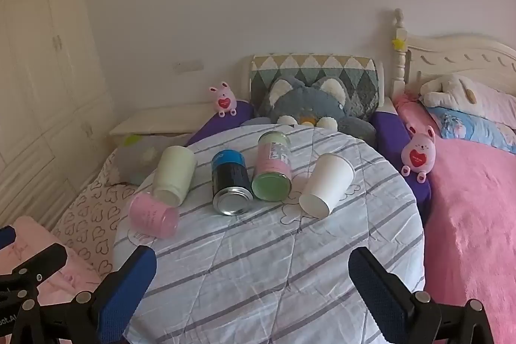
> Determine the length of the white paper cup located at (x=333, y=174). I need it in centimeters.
About 10.5cm, I think.
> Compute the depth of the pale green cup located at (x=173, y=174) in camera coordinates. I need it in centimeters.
Close to 39.6cm.
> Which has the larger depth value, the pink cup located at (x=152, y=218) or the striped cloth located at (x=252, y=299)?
The pink cup is more distant.
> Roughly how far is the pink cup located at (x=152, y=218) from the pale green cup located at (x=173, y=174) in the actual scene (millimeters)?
They're about 97mm apart.
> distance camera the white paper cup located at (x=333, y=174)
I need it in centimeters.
Approximately 33.7cm.
